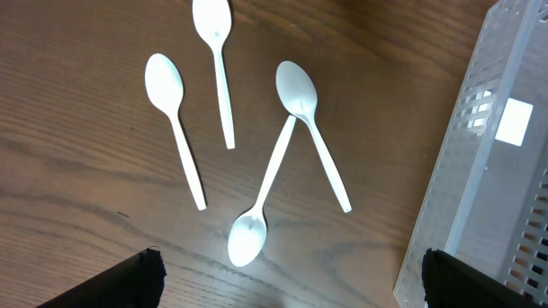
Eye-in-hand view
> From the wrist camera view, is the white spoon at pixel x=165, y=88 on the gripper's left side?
Yes.
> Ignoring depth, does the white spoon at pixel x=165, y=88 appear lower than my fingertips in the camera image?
No.
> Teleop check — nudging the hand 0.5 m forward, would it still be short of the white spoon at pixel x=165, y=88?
No.
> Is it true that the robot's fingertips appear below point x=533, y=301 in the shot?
No.
